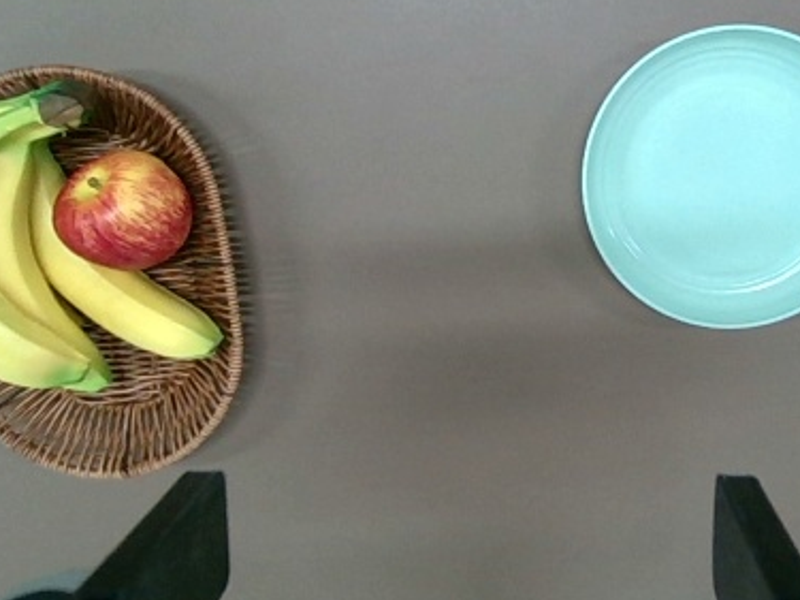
> left/right + up/down from the tool axis to the pale mint-green plate seen at (734,150)
Answer in inches. Roughly is fine.
6 in right, 2 in up.
